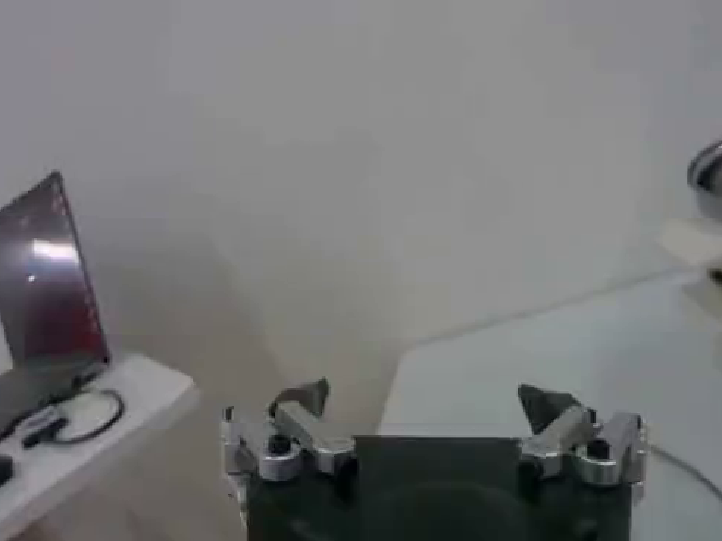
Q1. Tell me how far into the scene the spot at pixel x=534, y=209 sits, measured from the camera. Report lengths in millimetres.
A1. Roughly 684 millimetres.

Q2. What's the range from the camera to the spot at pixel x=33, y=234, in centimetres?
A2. The depth is 75 centimetres.

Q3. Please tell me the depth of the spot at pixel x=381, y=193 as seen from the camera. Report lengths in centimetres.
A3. 74 centimetres, roughly.

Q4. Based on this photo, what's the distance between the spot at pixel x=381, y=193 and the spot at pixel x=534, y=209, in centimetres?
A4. Straight line: 23 centimetres.

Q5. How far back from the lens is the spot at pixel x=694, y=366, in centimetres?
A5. It's 48 centimetres away.

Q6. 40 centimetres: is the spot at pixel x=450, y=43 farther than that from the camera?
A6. yes

